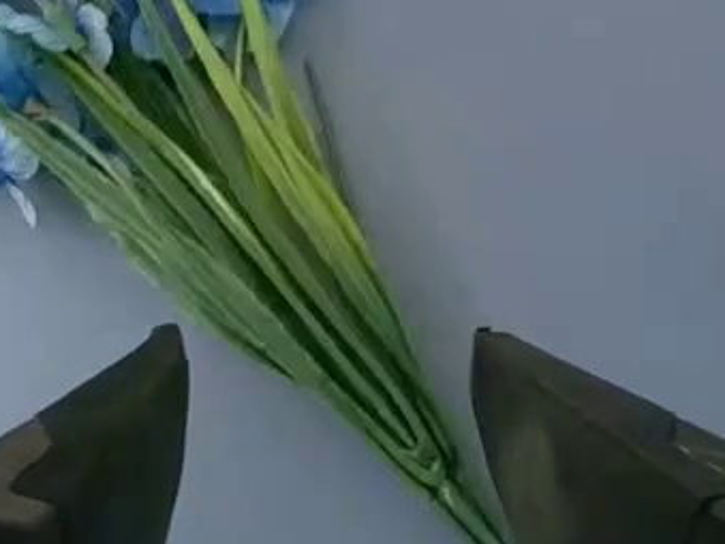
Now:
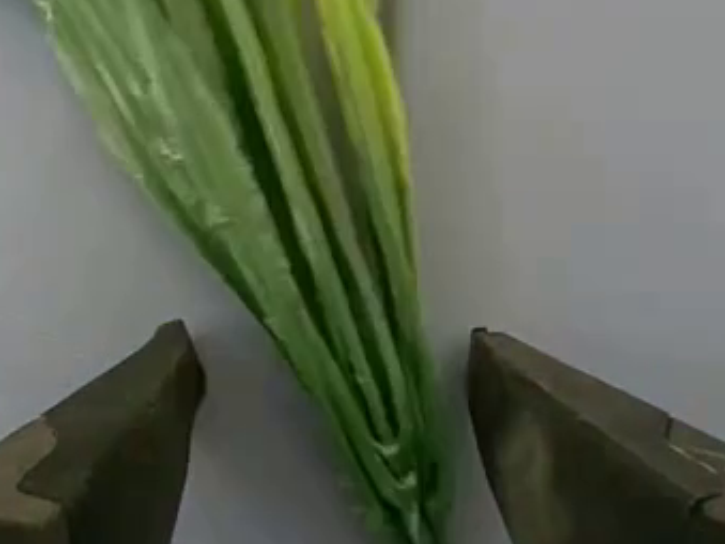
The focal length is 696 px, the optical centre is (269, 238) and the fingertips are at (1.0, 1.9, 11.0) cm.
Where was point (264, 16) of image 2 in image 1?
[245, 207]
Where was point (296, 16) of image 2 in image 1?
[266, 201]
